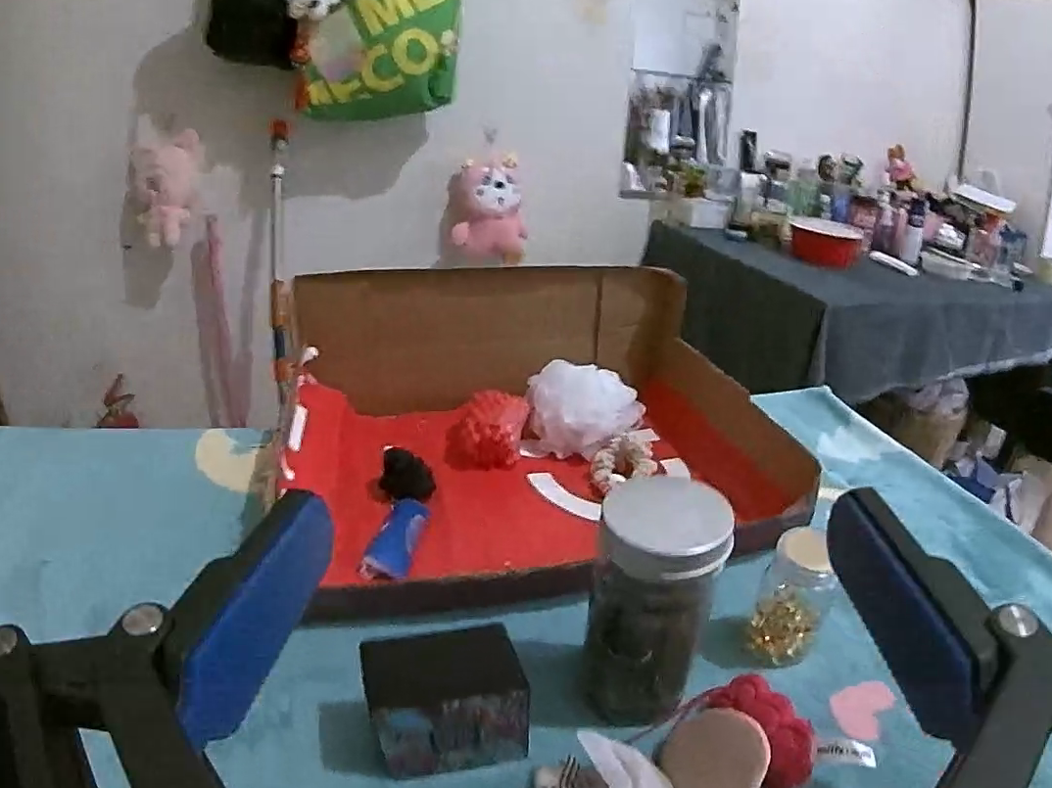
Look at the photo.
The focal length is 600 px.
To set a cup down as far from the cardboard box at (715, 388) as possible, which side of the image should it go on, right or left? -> left
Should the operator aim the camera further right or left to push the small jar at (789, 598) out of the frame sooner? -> left
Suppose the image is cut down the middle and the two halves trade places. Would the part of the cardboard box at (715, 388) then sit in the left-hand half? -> yes
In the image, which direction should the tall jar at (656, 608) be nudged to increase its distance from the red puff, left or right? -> right
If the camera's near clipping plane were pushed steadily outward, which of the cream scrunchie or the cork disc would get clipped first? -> the cork disc
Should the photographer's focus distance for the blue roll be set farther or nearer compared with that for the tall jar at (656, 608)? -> farther
